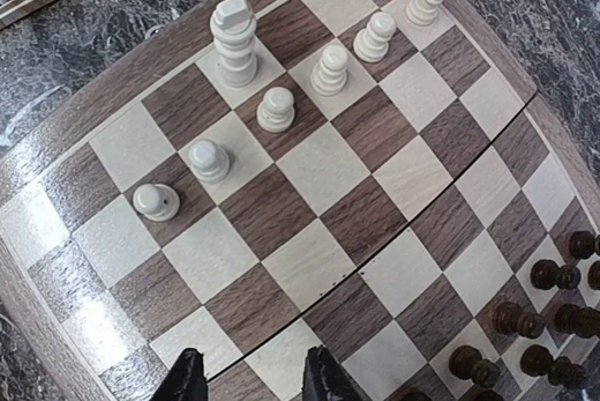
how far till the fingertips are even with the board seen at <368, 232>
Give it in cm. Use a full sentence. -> The approach-axis offset between the TCP and the board seen at <368, 232> is 7.4 centimetres.
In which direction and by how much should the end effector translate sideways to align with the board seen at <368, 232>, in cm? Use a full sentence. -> The lateral offset of the board seen at <368, 232> from the gripper fingertips is 4.9 centimetres to the right.
